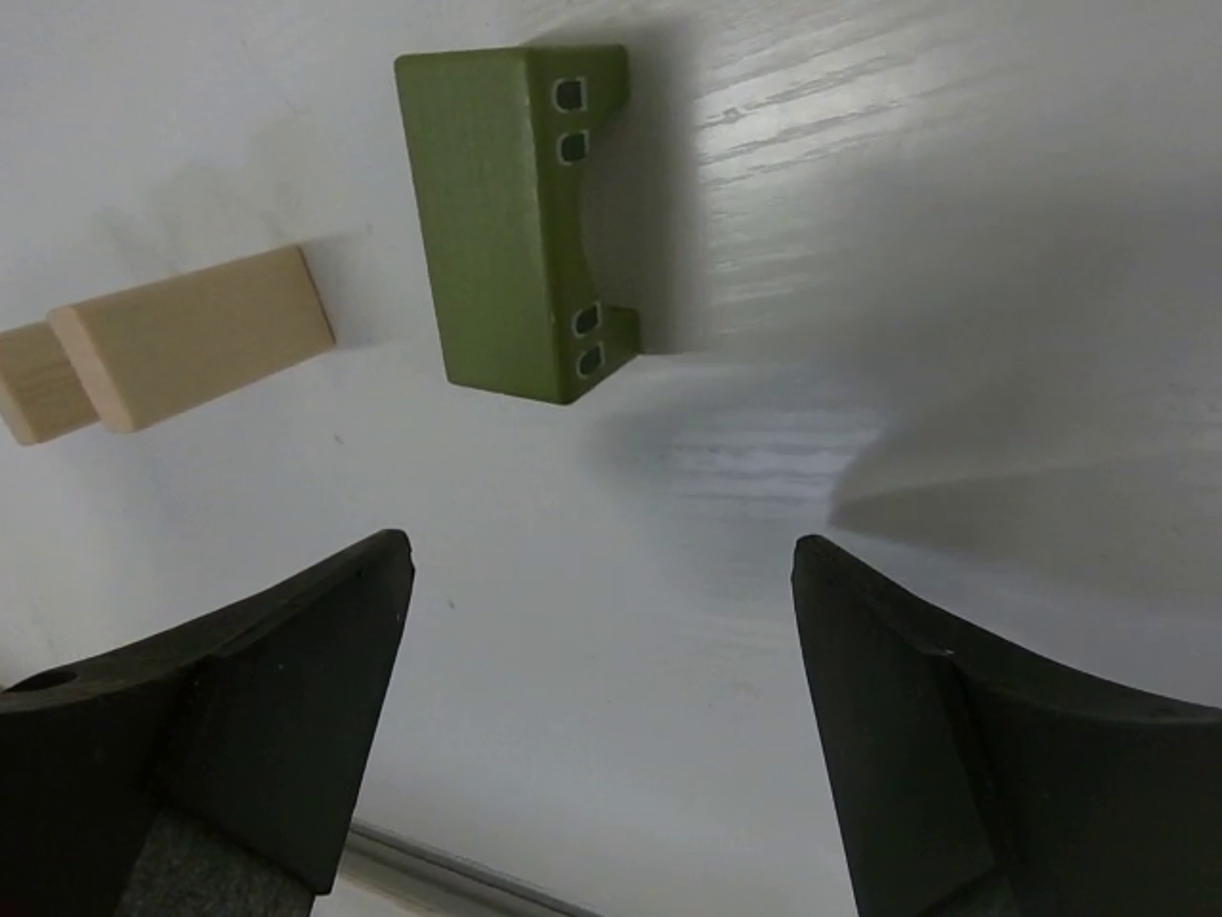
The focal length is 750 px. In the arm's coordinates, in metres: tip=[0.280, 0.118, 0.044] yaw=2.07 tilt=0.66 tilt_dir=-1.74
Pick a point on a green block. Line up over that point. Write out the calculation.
Green block: pixel (512, 220)
Spot straight below the gripper: (669, 486)
Error right in the picture ≈ -0.014 m
Error up in the picture ≈ 0.062 m
Picture right, in the arm's axes = (cos(yaw), sin(yaw)) = (cos(2.07), sin(2.07)) = (-0.479, 0.878)
Picture up, in the arm's axes = (-sin(yaw), cos(yaw)) = (-0.878, -0.479)
Move = error right * picture right + error up * picture up = -0.014 * (-0.479, 0.878) + 0.062 * (-0.878, -0.479) = (-0.048, -0.042) m
New position = tip + move = (0.280, 0.118) + (-0.048, -0.042) = (0.232, 0.076) m
Distance to move = sqrt((-0.048)^2 + (-0.042)^2) = 0.064 m
Lined up before the move (within 0.02 m)? 0.064 >= 0.02, so no
